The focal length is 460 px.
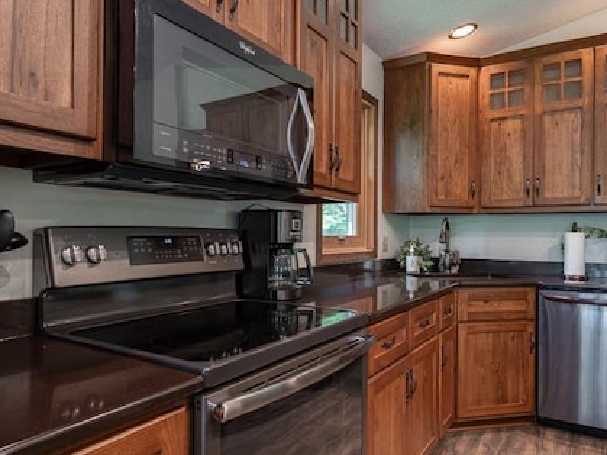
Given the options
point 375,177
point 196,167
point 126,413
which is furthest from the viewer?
point 375,177

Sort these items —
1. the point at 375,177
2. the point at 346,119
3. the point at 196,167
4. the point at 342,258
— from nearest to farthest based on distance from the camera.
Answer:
1. the point at 196,167
2. the point at 346,119
3. the point at 342,258
4. the point at 375,177

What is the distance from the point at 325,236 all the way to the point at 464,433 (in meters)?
1.44

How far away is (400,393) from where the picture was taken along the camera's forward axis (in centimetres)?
191

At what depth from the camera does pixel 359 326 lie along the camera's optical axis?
152 cm

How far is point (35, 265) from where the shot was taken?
122 cm

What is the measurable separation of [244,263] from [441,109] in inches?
81.2

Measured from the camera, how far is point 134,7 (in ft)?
3.47

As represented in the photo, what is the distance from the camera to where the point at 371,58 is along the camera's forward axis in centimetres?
319

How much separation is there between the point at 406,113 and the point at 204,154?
92.0 inches

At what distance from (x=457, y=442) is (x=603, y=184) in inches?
71.8

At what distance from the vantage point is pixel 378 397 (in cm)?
171

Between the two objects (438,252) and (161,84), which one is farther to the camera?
(438,252)

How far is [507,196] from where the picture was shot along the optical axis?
320 cm

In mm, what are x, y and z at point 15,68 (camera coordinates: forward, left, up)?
(909, 563, 310)

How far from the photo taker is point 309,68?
184 centimetres

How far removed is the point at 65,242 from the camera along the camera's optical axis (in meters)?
1.24

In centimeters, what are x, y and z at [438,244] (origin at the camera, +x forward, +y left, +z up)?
(363, -107, -13)

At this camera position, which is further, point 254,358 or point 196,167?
point 196,167

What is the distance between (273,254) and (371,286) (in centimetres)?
81

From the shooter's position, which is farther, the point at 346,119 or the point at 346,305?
the point at 346,119

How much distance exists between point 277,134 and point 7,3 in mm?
813

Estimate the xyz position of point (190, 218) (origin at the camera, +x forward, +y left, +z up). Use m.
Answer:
(1.71, 0.42, 0.03)
